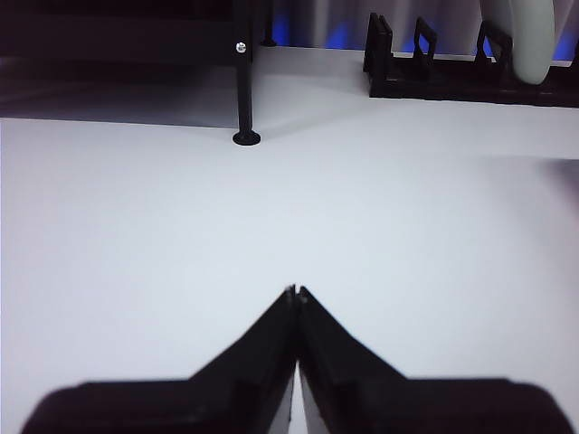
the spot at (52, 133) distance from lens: 43cm
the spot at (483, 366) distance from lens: 23cm
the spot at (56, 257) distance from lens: 29cm
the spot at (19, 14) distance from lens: 33cm
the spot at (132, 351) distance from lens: 23cm
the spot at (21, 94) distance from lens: 50cm
